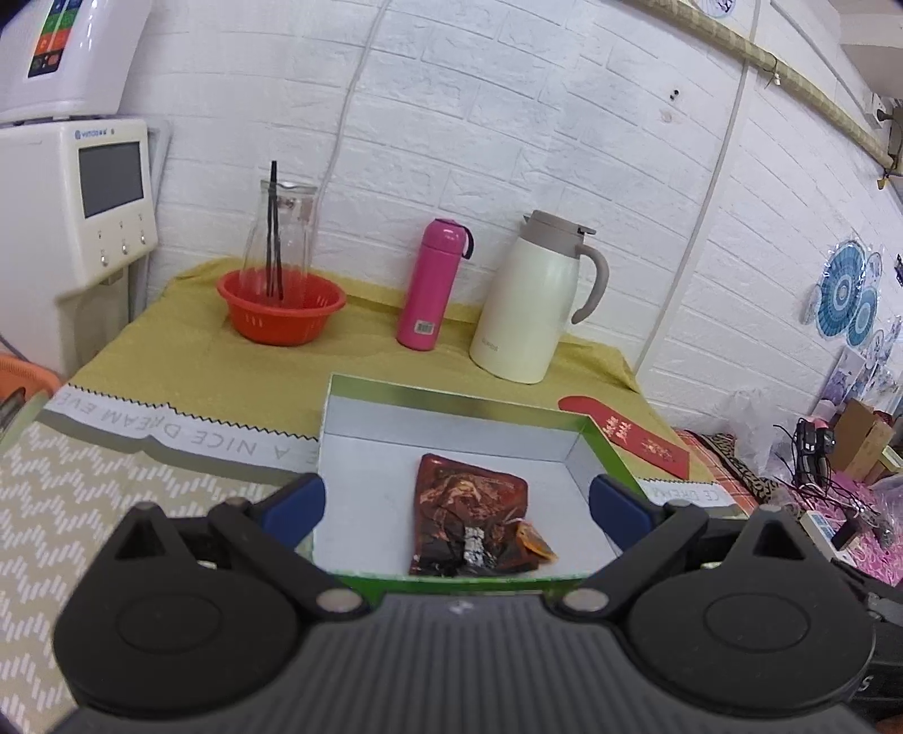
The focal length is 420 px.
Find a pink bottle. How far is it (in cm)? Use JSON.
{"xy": [446, 243], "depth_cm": 57.8}
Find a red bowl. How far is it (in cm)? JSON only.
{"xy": [264, 324], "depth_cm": 48.1}
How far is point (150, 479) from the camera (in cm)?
25.9
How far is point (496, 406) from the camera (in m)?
0.414
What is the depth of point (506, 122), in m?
0.569
